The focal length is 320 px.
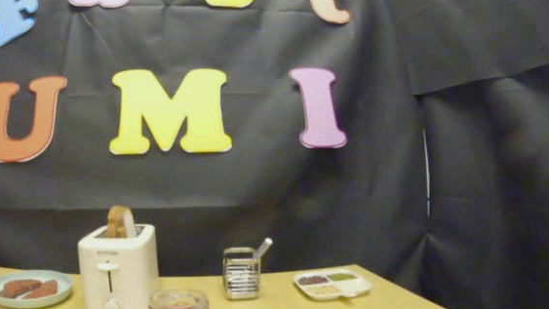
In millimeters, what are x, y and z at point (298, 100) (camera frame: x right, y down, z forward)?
(82, -191, 990)

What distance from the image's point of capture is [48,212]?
2.250 feet

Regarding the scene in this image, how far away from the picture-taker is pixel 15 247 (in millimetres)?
631

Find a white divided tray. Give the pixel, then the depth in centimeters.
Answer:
[332,284], 62.3 centimeters

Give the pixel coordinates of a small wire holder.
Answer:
(242,272)

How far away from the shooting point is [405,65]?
117.9cm

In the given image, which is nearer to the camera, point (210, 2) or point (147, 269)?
point (147, 269)

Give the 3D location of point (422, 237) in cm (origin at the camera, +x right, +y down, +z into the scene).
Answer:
(57.5, 31.7, 107.4)

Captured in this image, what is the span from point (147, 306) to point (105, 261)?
0.357 feet

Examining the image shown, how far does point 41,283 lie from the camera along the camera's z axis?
1.565ft

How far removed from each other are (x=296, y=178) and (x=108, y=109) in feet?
1.924

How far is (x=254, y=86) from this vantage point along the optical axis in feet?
3.176

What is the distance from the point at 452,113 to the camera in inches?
39.84

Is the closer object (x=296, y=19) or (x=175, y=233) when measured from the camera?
(x=175, y=233)

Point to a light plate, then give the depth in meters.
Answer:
(29, 303), 0.363 meters

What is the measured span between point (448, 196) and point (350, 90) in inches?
21.19

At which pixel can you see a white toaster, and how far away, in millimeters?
[116, 271], 412 millimeters

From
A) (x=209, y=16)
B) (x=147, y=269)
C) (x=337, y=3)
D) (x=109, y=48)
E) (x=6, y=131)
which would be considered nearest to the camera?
(x=147, y=269)

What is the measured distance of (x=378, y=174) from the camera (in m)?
1.045

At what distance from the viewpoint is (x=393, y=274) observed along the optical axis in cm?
101.8

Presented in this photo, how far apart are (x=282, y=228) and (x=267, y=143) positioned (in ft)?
0.918
